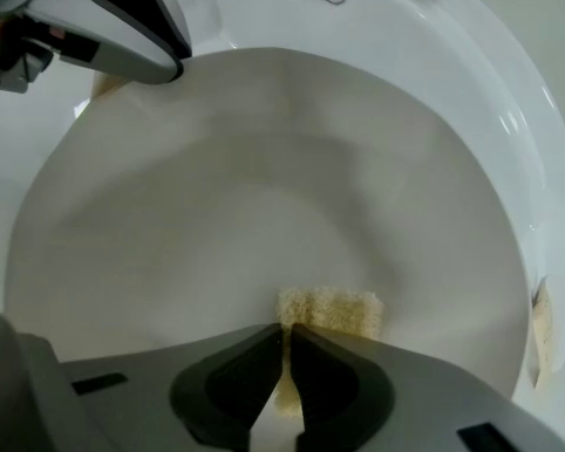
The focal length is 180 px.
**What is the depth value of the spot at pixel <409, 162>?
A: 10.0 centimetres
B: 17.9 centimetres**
A

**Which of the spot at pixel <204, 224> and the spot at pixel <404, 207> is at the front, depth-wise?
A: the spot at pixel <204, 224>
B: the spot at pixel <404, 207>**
B

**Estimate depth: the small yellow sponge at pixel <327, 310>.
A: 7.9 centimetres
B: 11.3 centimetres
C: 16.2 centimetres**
B

